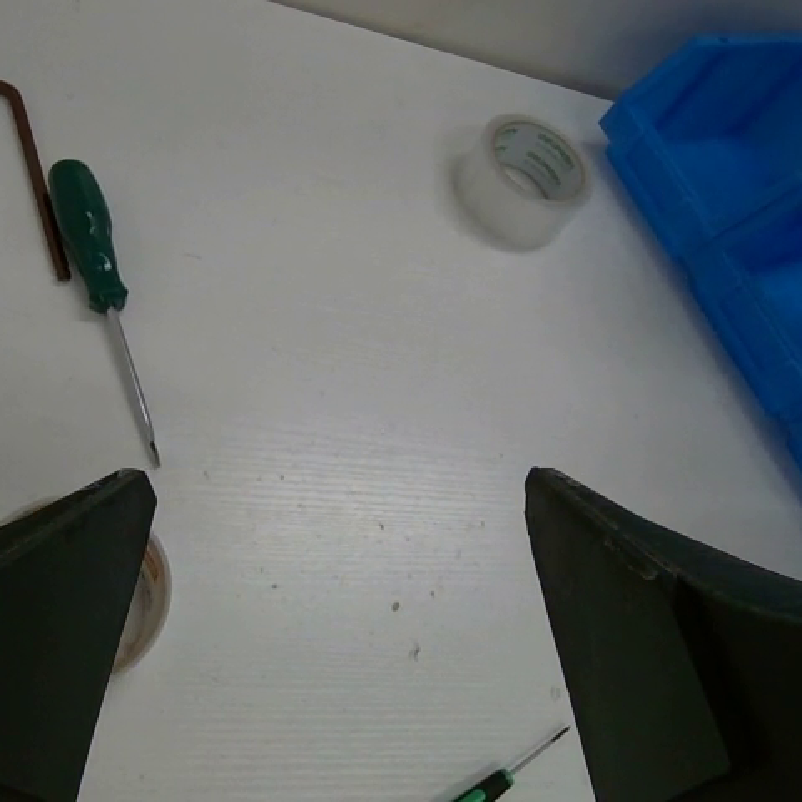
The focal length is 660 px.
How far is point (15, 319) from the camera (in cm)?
36.8
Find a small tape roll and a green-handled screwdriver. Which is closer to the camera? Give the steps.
Small tape roll: pixel (538, 199), depth ≈ 47.8 cm
Green-handled screwdriver: pixel (81, 209), depth ≈ 38.0 cm
Comparison: 38.0 < 47.8
Answer: green-handled screwdriver
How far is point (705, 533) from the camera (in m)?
0.46
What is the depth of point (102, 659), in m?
0.12
